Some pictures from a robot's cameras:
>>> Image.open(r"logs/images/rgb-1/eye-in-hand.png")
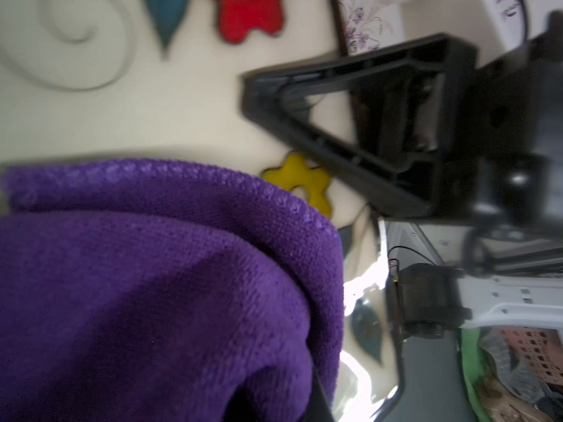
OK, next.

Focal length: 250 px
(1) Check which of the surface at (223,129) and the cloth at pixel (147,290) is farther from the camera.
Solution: The surface at (223,129)
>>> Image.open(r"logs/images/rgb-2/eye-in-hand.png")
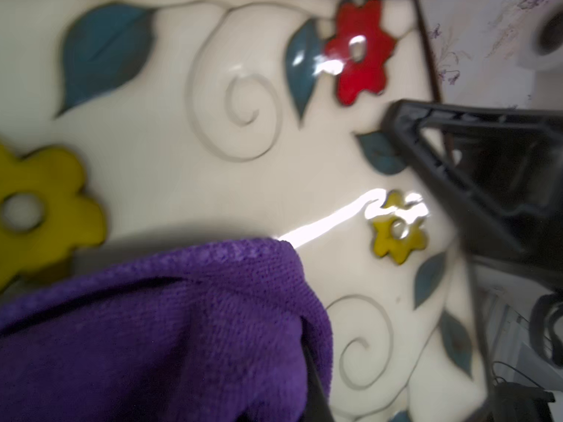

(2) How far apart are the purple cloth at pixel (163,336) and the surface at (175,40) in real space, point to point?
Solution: 3 inches
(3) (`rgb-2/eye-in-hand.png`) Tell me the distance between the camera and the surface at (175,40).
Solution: 3 inches
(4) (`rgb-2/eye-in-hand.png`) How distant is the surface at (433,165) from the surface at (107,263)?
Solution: 5 inches
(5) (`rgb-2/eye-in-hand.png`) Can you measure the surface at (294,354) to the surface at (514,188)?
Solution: 5 inches
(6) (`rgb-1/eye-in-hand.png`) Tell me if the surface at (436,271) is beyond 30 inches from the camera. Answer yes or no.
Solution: No
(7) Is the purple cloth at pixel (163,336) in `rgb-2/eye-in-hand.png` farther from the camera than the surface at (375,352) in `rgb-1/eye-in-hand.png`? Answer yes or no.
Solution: No
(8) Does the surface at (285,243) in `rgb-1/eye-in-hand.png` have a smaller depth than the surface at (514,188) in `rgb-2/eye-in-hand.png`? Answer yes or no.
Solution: Yes
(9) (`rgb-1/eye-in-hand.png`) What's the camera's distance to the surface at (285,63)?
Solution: 4 inches
